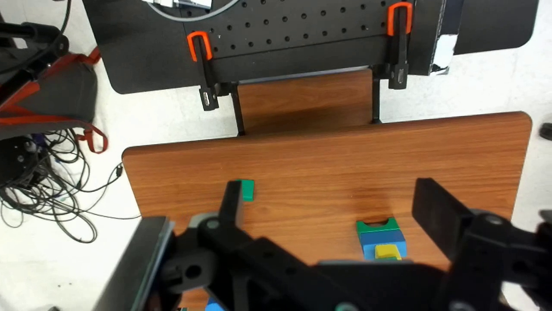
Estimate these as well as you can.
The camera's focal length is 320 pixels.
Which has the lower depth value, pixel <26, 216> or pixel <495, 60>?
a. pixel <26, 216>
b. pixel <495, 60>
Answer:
b
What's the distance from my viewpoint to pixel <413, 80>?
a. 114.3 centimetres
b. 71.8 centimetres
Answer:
a
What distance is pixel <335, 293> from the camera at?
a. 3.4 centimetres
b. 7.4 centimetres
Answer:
b
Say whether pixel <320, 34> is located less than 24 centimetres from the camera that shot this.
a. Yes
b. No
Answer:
b
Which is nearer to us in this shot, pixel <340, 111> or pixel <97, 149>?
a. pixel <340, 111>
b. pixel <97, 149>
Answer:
a
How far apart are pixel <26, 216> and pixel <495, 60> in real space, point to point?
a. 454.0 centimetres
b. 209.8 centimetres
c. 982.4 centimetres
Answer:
b
